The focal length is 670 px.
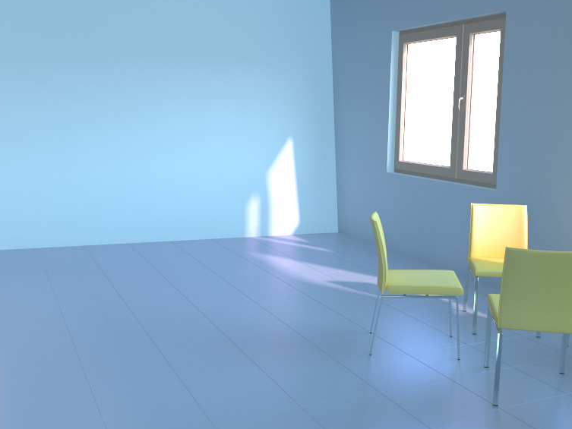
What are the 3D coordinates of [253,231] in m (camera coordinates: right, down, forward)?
(-0.32, 0.16, 6.72)

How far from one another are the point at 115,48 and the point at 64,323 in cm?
304

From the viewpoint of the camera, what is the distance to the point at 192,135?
6.42 m

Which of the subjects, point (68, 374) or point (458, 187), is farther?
point (458, 187)

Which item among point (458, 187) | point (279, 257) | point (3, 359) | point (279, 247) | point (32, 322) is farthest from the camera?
point (279, 247)

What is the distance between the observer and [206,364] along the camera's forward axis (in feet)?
11.0

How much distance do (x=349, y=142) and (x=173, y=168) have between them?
1755 mm

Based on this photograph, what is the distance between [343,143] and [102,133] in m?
2.35

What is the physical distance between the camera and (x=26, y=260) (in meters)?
5.54

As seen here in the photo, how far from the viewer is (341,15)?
6.77 metres

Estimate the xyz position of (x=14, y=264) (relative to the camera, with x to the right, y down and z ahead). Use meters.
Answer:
(-2.12, 0.39, 5.40)

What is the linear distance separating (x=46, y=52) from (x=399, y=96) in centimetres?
310

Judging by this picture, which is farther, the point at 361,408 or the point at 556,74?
the point at 556,74

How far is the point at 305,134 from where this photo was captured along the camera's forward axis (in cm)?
689

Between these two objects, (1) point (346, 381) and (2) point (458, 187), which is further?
(2) point (458, 187)

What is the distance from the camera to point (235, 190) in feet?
21.6

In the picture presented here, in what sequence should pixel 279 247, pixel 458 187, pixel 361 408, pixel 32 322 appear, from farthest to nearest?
pixel 279 247 > pixel 458 187 > pixel 32 322 > pixel 361 408

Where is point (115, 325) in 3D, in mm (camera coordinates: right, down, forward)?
(-975, 634, 3929)

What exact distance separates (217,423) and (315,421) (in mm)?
391

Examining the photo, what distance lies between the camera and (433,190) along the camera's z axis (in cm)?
547

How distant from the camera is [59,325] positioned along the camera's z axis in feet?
12.9

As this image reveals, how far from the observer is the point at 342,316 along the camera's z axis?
4146mm

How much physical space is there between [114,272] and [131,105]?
175 cm
